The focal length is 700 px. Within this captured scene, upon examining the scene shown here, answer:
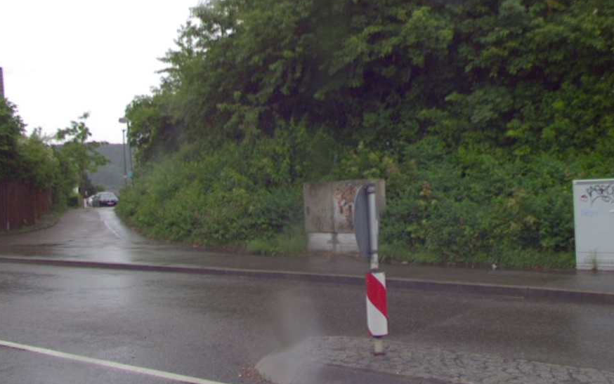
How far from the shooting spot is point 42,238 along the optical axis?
2199cm

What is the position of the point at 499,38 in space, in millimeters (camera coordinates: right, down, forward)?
(4151, -3219, 15397)

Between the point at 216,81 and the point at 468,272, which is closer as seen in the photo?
the point at 468,272

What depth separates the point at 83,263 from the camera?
1494cm

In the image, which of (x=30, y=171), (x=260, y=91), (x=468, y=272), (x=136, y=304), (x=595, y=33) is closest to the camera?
(x=136, y=304)

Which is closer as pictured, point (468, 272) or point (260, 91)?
point (468, 272)

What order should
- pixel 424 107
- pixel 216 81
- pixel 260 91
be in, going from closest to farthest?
1. pixel 424 107
2. pixel 260 91
3. pixel 216 81

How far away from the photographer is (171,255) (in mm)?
15955

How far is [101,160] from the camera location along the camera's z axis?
47469 mm

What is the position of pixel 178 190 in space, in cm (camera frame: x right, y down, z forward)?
(-410, -5, 2199)

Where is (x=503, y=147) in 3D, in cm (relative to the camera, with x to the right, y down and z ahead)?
(438, -97, 1600)

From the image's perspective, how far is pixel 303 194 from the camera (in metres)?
17.1

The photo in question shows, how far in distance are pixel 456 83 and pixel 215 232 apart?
6776mm

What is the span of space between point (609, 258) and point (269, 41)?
31.3 feet

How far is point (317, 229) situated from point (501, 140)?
14.8ft

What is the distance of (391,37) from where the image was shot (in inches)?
648

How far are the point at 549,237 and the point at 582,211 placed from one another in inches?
32.3

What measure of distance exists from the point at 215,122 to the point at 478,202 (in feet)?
45.3

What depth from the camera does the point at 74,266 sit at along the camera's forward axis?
15.0 meters

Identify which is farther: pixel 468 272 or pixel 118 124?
pixel 118 124

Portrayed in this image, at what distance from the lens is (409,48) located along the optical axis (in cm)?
1594

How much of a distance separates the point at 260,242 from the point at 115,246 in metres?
5.09

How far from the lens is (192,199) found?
19.1 meters
